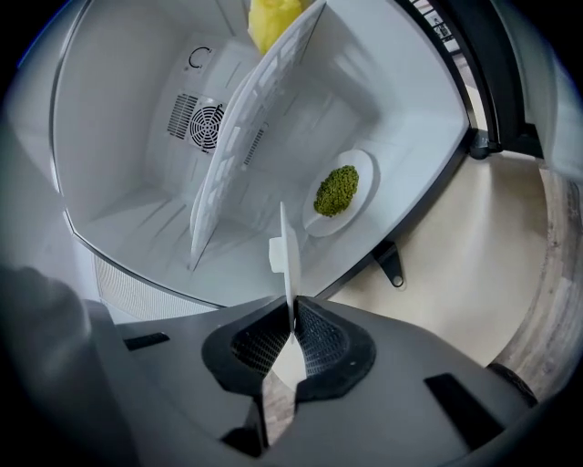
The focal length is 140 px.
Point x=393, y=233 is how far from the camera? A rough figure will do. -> 5in
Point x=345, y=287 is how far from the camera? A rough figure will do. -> 8in
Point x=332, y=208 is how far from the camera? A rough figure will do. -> 8in
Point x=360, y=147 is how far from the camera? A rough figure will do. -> 8in
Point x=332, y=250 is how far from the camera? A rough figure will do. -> 7in
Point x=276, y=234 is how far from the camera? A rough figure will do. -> 15in
